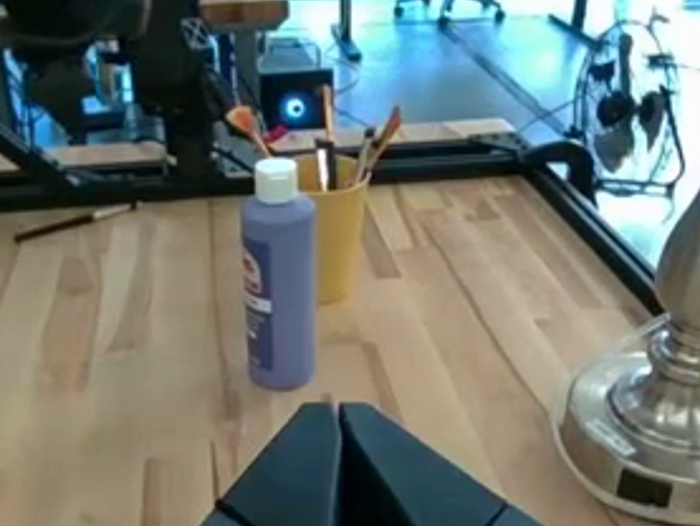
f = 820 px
Query: Could you check which is nearer to the camera, the spot at pixel <41, 297> or the spot at pixel <453, 59>?
Result: Comparing the spot at pixel <41, 297> and the spot at pixel <453, 59>, the smaller distance from the camera belongs to the spot at pixel <41, 297>.
Query: Camera-to-spot at pixel <16, 259> range? Give it in mm.
Result: The z-distance from the camera to the spot at pixel <16, 259> is 758 millimeters.
Query: Can you estimate how far the spot at pixel <691, 6> is from the spot at pixel <16, 259>? Give it in mm.
Result: The distance separating the spot at pixel <16, 259> and the spot at pixel <691, 6> is roughly 4482 millimeters.
Query: Let me check the distance from the spot at pixel <218, 355> to the spot at pixel <610, 395>. Give it in mm.
Result: The distance from the spot at pixel <218, 355> to the spot at pixel <610, 395> is 281 millimeters.
Query: Give me the depth of the spot at pixel <615, 236>. Give it in mm.
Result: The distance between the camera and the spot at pixel <615, 236> comes out to 773 millimeters.
Query: In terms of distance from the camera, by what margin does the spot at pixel <691, 6> exceed the spot at pixel <610, 395>? Give it in mm.
Result: From the viewpoint, the spot at pixel <691, 6> is farther than the spot at pixel <610, 395> by approximately 3985 millimeters.
Query: Could you work out the distance between the spot at pixel <453, 59> and the spot at pixel <41, 297>? Give it in mm.
Result: From the spot at pixel <453, 59> to the spot at pixel <41, 297> it is 3623 millimeters.
Query: I want to know how far the spot at pixel <218, 355> is from the camera. Give it in mm.
Result: The distance from the camera to the spot at pixel <218, 355> is 624 millimeters.
